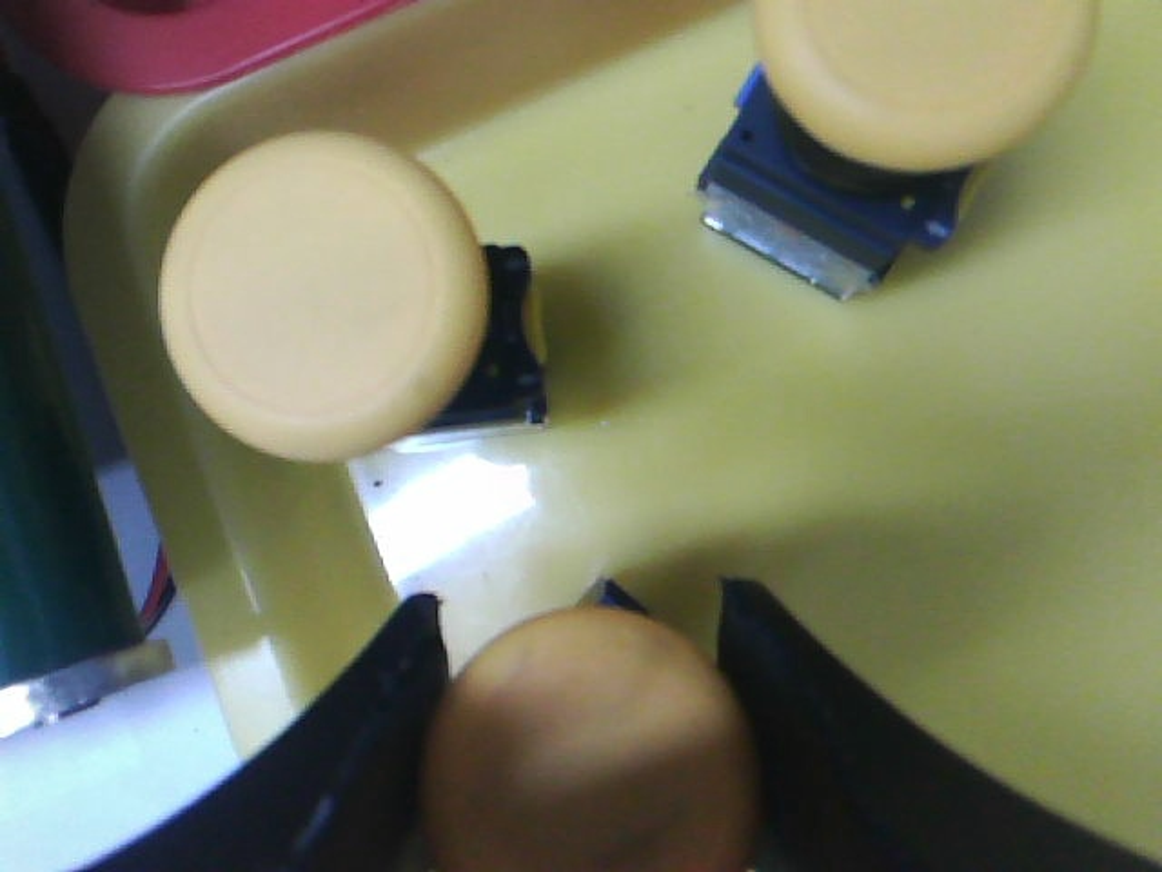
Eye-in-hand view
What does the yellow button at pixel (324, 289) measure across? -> ~3.8 cm.
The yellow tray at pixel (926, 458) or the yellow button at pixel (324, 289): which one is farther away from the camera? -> The yellow tray.
